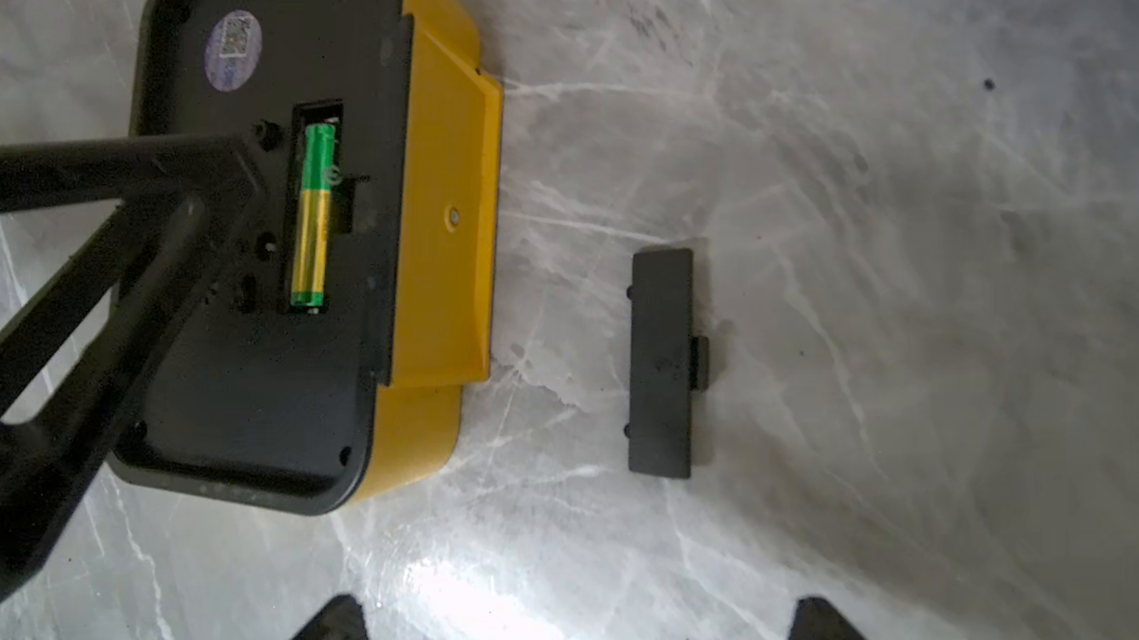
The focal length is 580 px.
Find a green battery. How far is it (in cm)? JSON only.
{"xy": [318, 174], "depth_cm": 15.6}
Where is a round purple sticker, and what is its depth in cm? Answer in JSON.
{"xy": [233, 39], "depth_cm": 17.2}
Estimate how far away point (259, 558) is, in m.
0.196
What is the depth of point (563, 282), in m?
0.167
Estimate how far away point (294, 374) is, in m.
0.151
